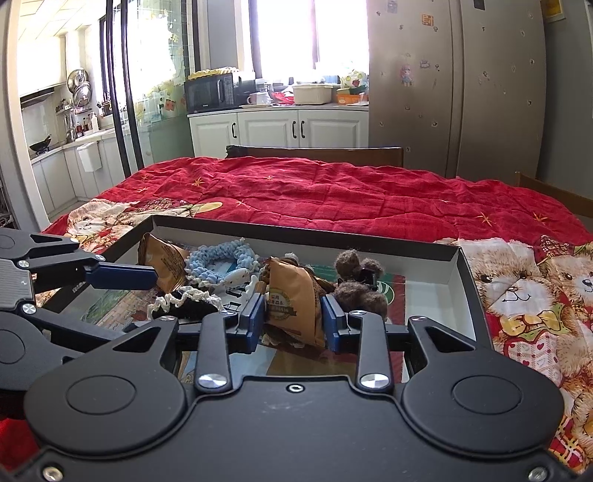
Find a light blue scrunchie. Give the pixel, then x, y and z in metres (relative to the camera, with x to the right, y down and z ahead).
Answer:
(222, 260), at (-0.069, 0.026, 0.260)

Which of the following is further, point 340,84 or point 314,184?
point 340,84

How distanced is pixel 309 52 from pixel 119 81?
1425 mm

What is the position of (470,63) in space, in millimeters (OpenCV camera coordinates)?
(785, -757, 866)

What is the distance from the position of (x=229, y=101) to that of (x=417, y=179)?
5.577 feet

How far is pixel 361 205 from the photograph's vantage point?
364 millimetres

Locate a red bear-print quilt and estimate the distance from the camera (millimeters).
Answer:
(334,193), 392 millimeters

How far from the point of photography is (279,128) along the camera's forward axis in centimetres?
172.2

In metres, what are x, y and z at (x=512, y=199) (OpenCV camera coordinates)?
(0.377, -0.059, 0.367)

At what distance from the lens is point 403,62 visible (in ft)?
3.245

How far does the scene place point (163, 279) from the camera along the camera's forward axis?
8.44 inches

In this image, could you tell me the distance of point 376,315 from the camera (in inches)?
3.67

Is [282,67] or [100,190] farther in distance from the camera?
[100,190]

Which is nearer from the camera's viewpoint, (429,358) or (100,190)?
(429,358)

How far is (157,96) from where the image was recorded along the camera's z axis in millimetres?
1739

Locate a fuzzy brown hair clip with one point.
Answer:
[360,282]

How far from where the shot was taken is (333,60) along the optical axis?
1.801 metres

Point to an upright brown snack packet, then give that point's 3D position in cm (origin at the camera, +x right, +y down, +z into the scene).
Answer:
(293, 289), at (-0.1, 2.9, 13.9)

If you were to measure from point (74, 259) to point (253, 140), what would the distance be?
181.7 cm

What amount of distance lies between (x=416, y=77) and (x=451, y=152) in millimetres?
385

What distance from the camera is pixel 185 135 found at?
6.841 ft
